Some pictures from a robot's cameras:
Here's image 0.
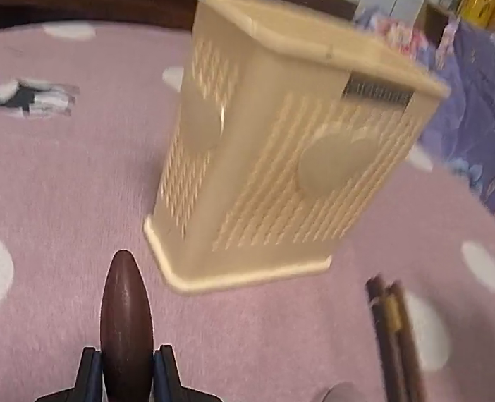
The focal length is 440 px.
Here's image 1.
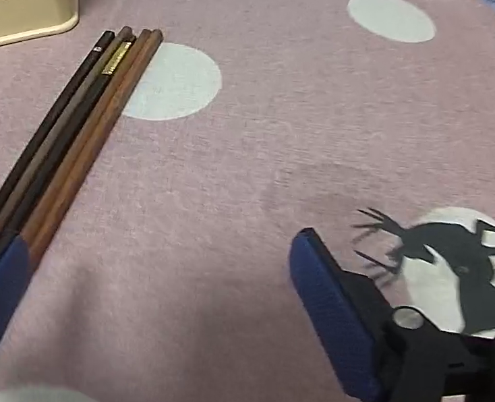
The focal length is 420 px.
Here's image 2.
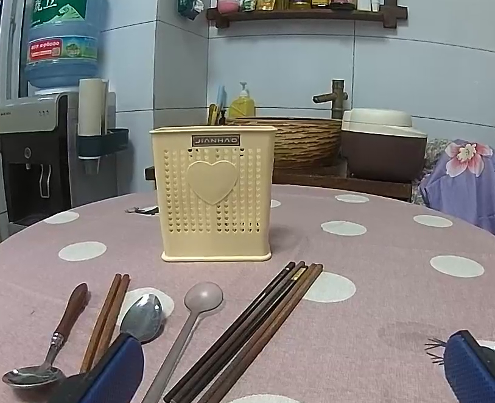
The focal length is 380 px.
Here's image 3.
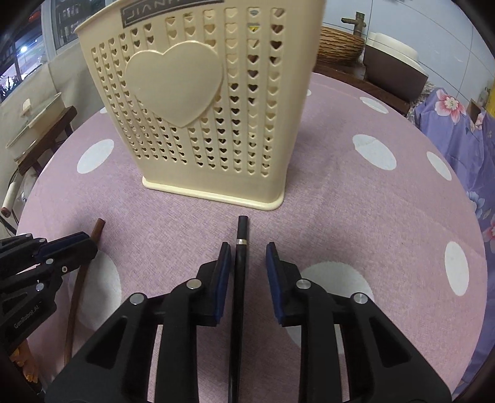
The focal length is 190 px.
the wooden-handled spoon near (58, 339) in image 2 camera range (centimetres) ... 27
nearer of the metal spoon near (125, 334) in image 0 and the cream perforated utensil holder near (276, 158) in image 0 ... metal spoon
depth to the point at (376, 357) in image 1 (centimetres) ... 8
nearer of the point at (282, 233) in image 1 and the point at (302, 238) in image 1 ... point at (302, 238) in image 1
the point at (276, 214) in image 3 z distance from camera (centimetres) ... 15
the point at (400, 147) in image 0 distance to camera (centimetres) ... 24
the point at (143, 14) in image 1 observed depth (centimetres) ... 26
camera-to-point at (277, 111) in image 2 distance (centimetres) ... 145
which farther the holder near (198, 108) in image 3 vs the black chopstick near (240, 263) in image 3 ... black chopstick
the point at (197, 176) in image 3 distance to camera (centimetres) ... 14
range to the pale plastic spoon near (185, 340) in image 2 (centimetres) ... 28
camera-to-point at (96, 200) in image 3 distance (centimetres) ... 15
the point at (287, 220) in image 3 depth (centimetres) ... 14
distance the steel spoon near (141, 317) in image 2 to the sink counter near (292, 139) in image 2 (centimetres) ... 81
